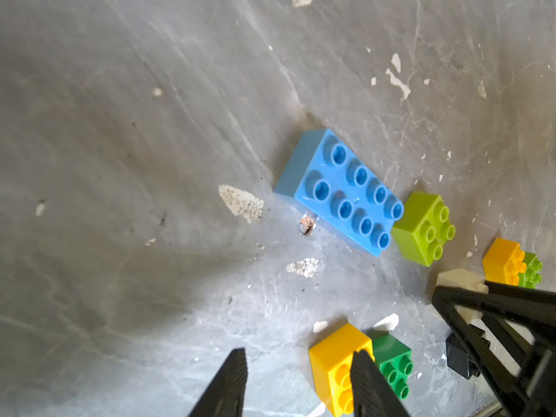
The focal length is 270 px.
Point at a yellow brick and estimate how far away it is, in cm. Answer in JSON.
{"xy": [503, 260], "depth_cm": 24.4}
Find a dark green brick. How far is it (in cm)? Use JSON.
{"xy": [392, 352], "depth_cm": 17.0}
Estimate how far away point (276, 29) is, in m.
0.111
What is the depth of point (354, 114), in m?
0.141
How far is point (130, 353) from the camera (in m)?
0.101
